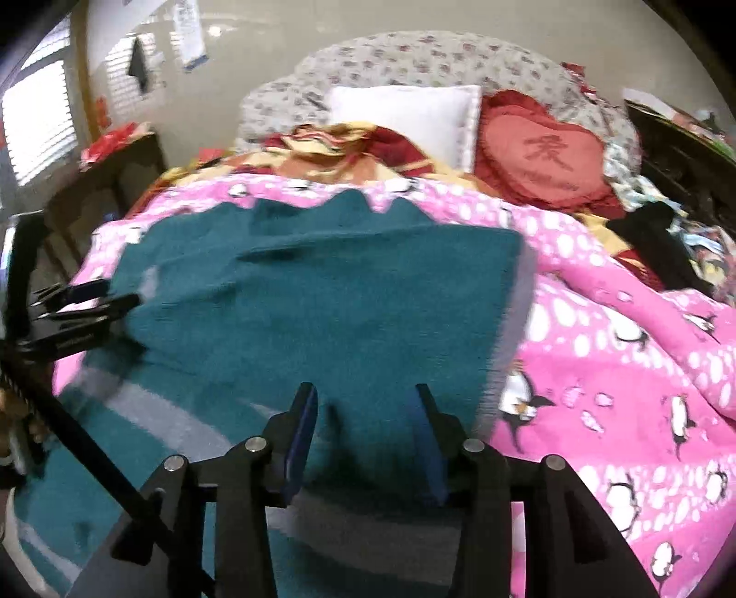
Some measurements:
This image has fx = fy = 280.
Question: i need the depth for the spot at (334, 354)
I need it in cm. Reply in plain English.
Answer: Relative to the camera, the spot at (334, 354) sits at a depth of 15.7 cm.

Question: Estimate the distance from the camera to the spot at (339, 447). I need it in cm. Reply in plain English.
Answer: The spot at (339, 447) lies at roughly 13.7 cm from the camera.

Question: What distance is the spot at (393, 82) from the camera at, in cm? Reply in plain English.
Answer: The z-distance from the camera to the spot at (393, 82) is 57.0 cm.

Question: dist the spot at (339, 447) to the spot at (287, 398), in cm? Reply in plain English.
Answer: The spot at (339, 447) and the spot at (287, 398) sit about 4.4 cm from each other.

